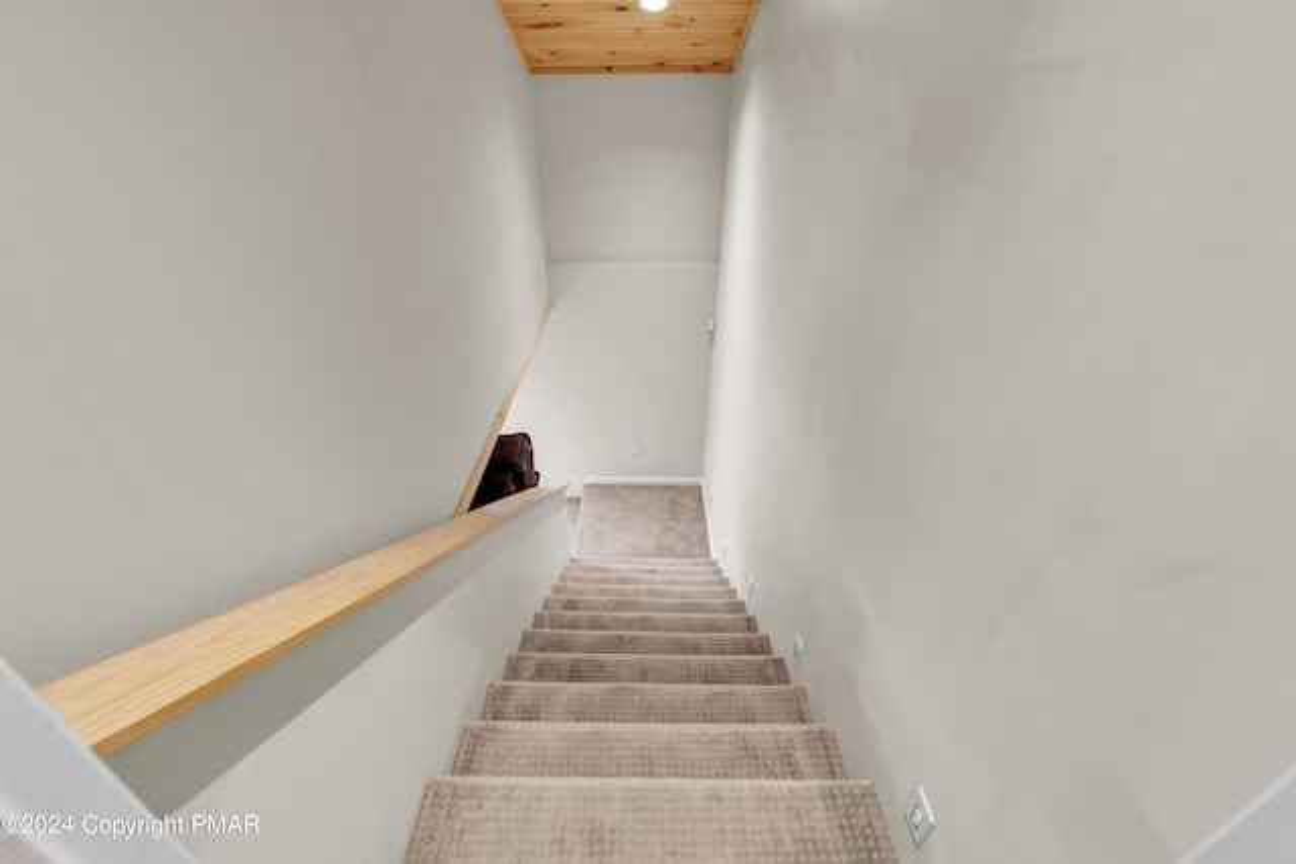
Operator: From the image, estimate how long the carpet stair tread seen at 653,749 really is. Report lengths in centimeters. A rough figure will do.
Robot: approx. 95 cm
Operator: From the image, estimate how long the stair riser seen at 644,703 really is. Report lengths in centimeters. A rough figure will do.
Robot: approx. 91 cm
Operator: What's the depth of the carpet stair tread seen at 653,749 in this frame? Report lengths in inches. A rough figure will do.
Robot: approx. 64 in
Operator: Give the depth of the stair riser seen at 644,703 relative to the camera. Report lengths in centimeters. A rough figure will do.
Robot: approx. 185 cm
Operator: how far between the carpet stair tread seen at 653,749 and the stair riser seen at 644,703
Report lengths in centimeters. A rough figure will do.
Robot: approx. 22 cm
